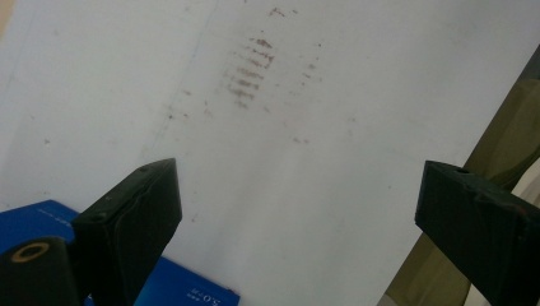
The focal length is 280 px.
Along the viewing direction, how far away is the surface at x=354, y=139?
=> 285 millimetres.
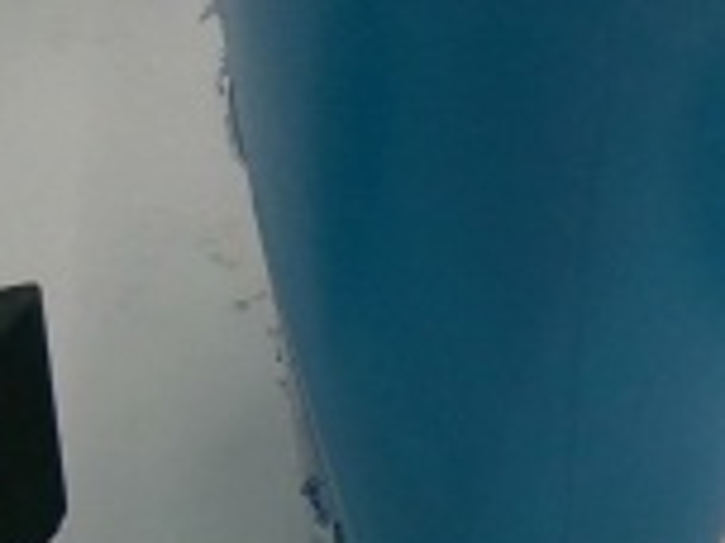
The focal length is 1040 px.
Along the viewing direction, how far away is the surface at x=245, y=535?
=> 175 millimetres.
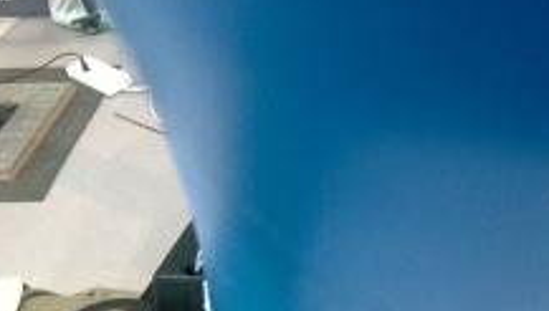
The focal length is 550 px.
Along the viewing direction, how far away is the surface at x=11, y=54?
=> 2070 millimetres.
